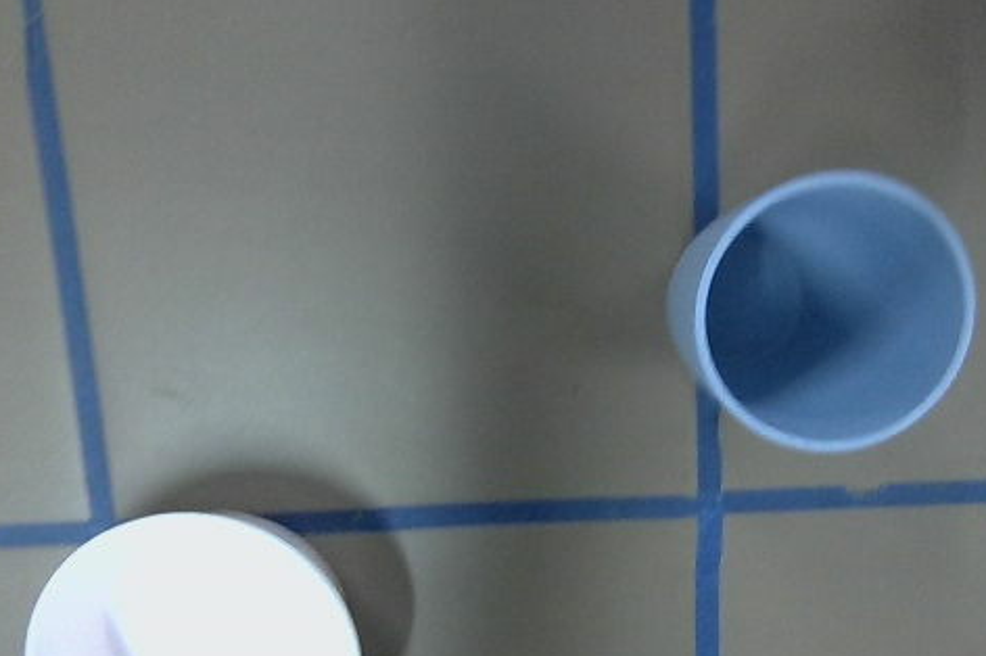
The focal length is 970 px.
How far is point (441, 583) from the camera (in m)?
0.391
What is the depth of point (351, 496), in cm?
38.4
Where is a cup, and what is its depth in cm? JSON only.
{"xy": [826, 299], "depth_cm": 35.3}
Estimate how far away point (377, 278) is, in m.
0.369
